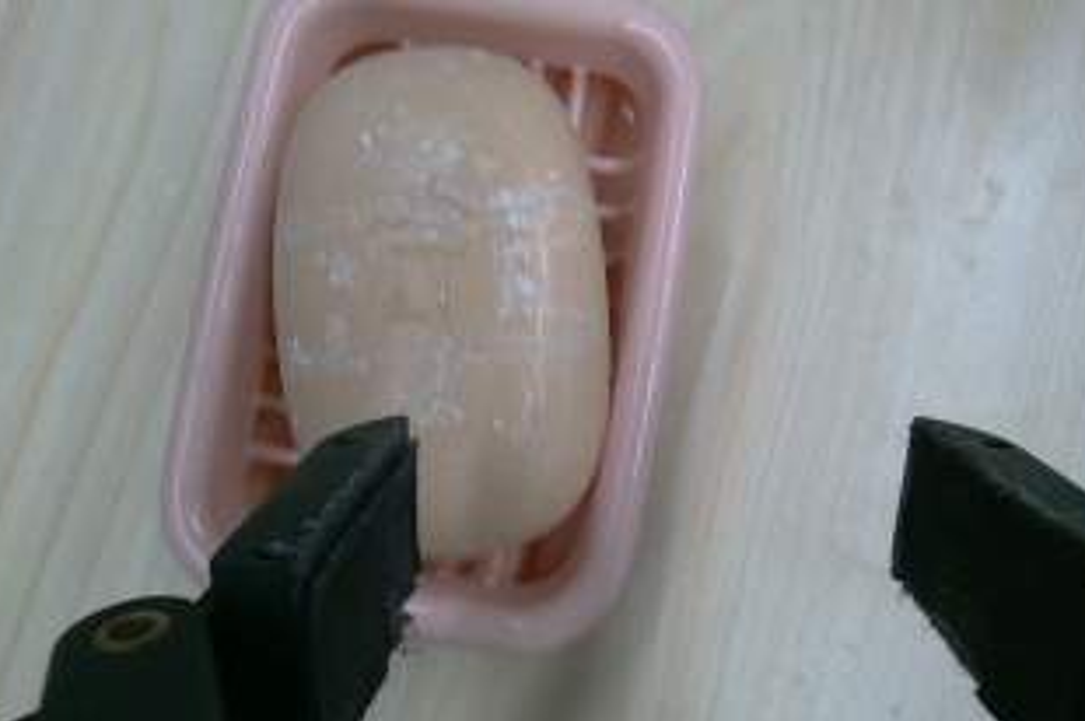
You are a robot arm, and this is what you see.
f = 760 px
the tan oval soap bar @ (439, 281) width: 0.055 m
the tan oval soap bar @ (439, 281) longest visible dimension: 0.088 m
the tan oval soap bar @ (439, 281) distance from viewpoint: 0.124 m
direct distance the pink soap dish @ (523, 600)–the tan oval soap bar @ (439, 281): 0.056 m
